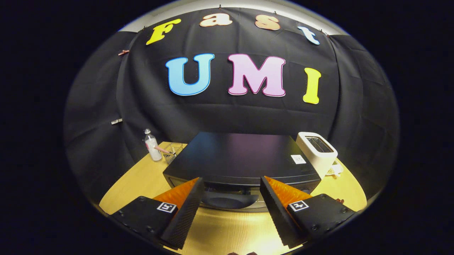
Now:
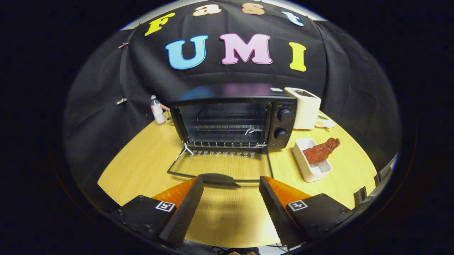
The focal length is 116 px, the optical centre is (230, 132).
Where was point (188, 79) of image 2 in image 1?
[189, 109]
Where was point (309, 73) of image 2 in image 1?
[321, 105]
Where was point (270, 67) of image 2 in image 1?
[281, 100]
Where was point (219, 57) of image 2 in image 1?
[226, 85]
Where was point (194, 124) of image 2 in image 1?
hidden
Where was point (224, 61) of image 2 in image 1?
[231, 90]
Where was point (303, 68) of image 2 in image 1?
[316, 100]
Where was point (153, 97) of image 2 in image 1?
[147, 131]
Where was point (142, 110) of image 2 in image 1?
[138, 135]
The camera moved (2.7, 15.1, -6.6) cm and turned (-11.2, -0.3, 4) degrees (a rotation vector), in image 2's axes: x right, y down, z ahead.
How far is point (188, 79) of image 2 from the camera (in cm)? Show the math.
In image 1: (189, 109)
Lens distortion: too large to triangulate
Estimated depth ≈ 71.2 cm
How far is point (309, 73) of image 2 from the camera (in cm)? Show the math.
In image 1: (321, 105)
Lens distortion: too large to triangulate
Estimated depth ≈ 65.8 cm
